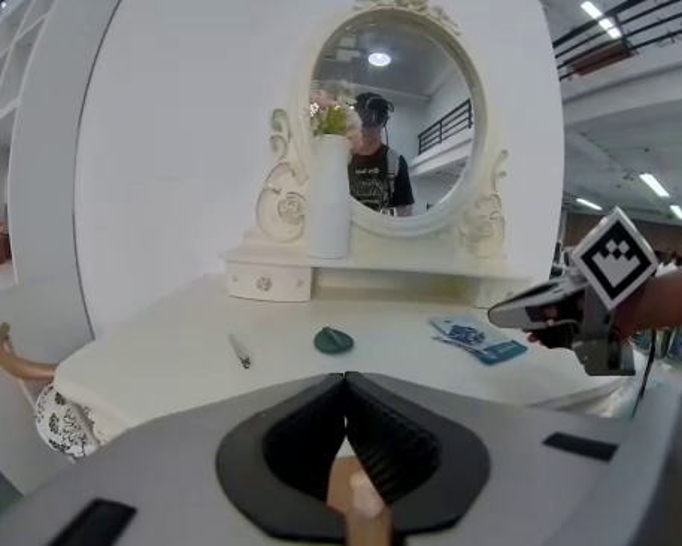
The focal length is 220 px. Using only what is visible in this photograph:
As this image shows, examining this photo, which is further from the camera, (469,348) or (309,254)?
(309,254)

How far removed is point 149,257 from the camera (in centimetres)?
52.0

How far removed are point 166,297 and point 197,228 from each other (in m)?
0.204

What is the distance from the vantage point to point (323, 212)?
1.364 ft

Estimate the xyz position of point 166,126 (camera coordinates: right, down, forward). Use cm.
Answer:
(-45.3, -38.0, 43.1)

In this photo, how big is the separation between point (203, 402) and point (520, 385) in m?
0.357

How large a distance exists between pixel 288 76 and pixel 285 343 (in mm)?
565

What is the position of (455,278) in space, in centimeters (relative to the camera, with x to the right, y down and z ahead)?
(29.7, 1.4, 54.3)

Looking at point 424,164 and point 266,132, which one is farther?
point 424,164

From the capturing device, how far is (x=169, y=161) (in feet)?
1.503

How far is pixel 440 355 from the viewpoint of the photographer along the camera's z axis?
0.290m

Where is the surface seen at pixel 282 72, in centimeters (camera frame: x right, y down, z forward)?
(-13.7, -46.9, 41.0)

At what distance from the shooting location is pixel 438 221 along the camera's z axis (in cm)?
52.0

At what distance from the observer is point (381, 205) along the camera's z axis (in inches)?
20.47

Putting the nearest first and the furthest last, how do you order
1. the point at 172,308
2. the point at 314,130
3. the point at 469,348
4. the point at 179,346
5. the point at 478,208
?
the point at 179,346
the point at 469,348
the point at 172,308
the point at 314,130
the point at 478,208

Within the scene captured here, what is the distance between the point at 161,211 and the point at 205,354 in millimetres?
469

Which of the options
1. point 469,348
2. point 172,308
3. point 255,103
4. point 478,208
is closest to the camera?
point 469,348

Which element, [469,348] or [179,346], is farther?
[469,348]

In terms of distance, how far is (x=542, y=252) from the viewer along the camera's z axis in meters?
0.573

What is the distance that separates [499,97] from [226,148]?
728 millimetres

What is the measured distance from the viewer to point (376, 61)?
1.401 ft

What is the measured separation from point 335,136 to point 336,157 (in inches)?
1.52

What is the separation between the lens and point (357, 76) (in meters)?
0.437
